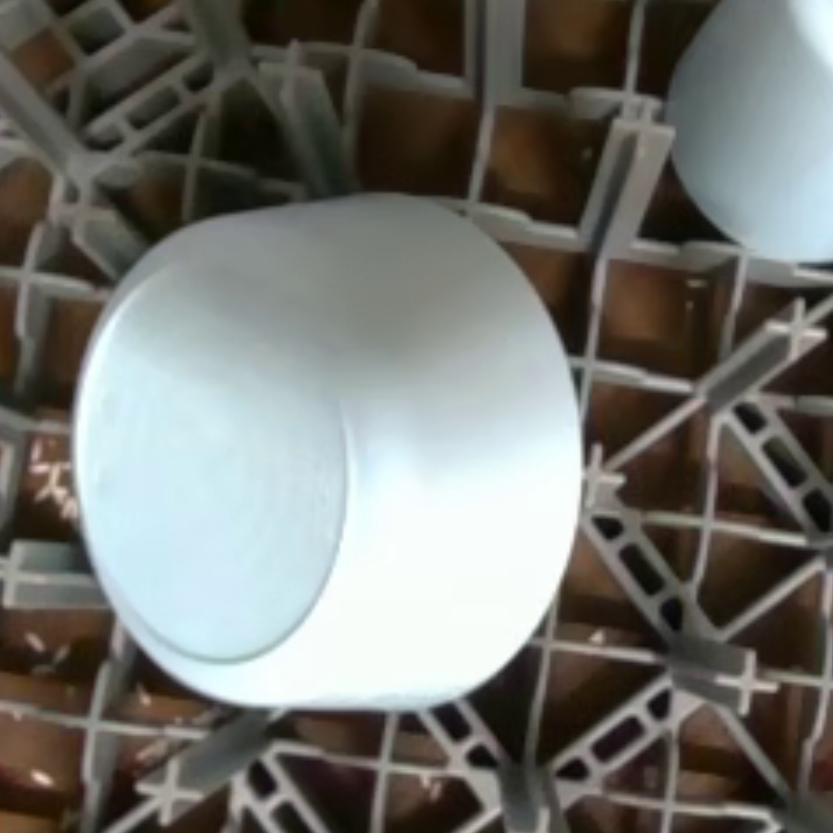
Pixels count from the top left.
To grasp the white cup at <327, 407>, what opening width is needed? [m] Approximately 0.109 m.
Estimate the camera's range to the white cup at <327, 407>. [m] That's 0.206 m.
